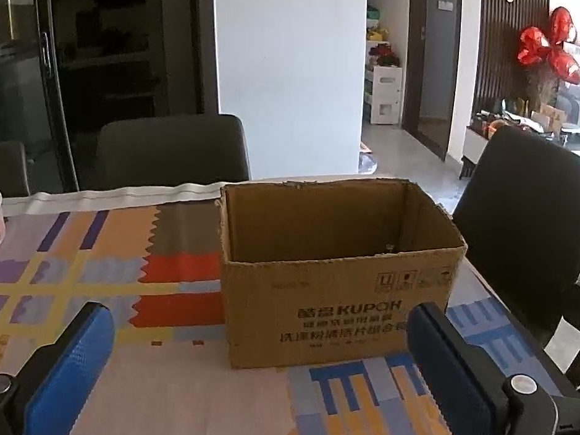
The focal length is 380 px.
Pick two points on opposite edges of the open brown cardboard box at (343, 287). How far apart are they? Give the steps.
Physical size: about 21.0 cm
Edge pixels: (338, 177), (348, 361)
Apparent size = sqrt((348 - 338)^2 + (361 - 177)^2) = 184 px
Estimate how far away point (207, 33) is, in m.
1.339
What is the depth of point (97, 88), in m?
2.555
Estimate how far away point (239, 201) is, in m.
0.442
